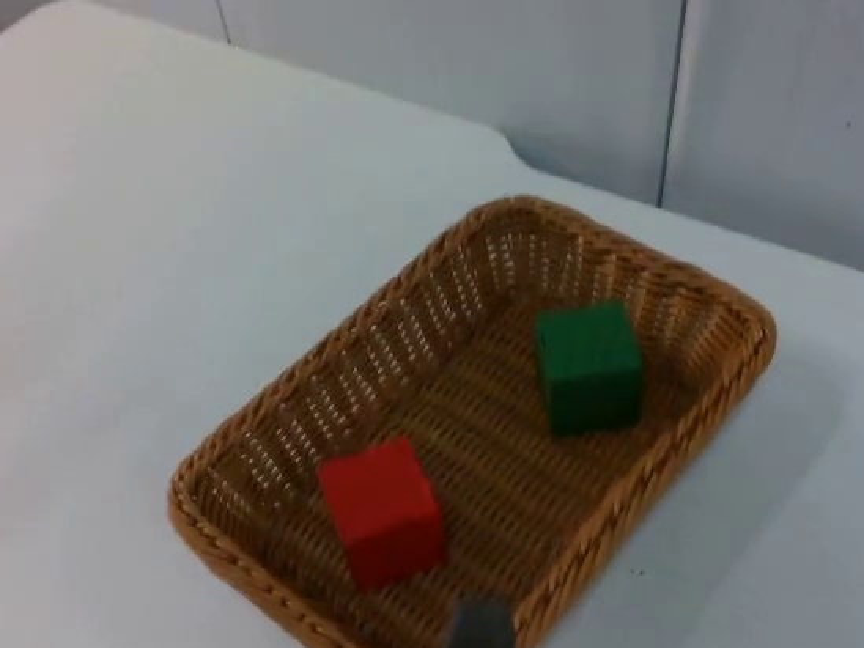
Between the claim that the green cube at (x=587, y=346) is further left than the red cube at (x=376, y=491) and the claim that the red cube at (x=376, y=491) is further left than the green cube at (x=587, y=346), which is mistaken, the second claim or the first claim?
The first claim
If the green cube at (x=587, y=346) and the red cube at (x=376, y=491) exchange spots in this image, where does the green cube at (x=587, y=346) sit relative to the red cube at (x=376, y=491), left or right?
Left
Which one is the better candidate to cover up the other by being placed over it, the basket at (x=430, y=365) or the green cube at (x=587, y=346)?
The basket
